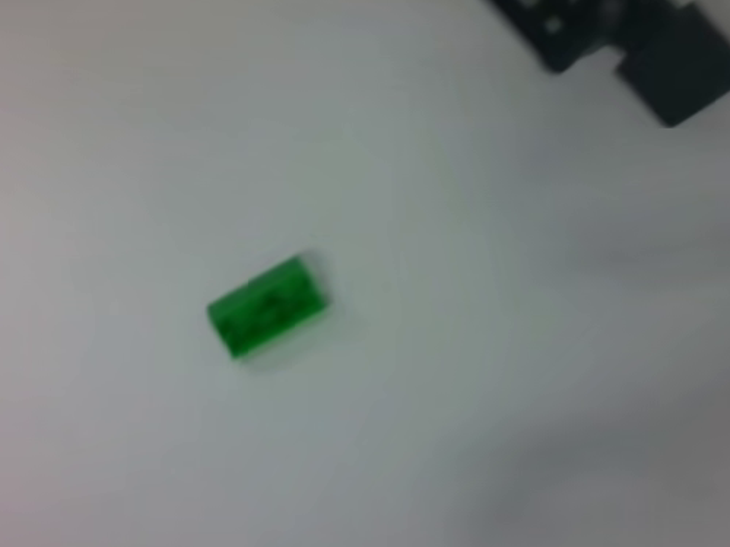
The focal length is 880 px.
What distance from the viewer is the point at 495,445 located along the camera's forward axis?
0.782 feet

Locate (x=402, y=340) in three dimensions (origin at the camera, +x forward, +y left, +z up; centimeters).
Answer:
(25.3, -1.1, -1.9)

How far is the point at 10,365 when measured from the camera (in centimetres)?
26.9

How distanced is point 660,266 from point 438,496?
90 mm

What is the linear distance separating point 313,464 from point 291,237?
0.07 m

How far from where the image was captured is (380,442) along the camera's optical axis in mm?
243

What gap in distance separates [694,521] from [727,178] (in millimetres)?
98

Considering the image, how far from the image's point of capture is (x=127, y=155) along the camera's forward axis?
29.0cm

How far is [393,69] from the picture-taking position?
288 mm

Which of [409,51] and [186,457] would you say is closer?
[186,457]

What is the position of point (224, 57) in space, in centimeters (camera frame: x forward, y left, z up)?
(29.9, 4.7, 7.3)

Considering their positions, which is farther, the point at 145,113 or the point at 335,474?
the point at 145,113

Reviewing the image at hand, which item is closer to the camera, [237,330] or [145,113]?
[237,330]

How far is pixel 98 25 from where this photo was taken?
31.2 centimetres

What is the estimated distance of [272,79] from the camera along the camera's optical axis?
0.961 ft

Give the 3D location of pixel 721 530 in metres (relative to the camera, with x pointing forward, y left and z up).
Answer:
(0.223, -0.089, -0.064)

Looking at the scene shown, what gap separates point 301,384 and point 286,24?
12.6cm

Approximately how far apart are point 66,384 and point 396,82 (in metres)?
0.14

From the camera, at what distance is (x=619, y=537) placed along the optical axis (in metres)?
0.23

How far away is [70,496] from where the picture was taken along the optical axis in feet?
0.82

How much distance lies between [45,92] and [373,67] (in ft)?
0.37
